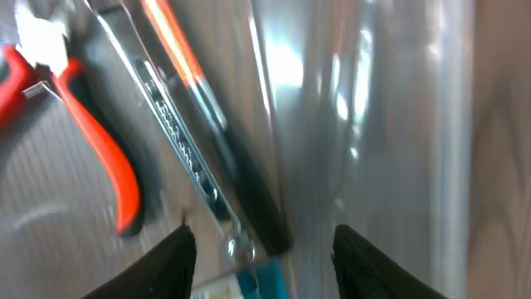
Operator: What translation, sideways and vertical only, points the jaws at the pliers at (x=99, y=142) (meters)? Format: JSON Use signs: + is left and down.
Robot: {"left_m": 0.072, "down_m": -0.024}
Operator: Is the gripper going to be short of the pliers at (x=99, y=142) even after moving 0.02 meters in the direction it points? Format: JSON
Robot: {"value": true}
